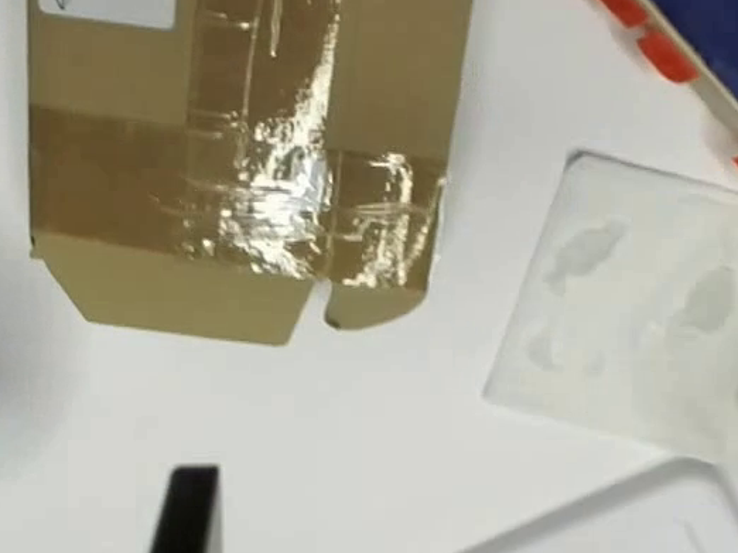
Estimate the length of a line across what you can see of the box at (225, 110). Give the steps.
True size: about 16.3 cm
Edge pixels: (27, 110), (455, 110)
Size in pixels = 455 - 27 = 428 px
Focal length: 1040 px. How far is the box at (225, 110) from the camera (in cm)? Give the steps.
Distance = focal length * true size / size in pixels = 1040 * 16.3 / 428 = 39.6 cm
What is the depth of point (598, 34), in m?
0.435
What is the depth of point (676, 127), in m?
0.452
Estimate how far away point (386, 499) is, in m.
0.533
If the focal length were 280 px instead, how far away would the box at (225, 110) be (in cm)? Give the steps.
Distance = focal length * true size / size in pixels = 280 * 16.3 / 428 = 10.7 cm
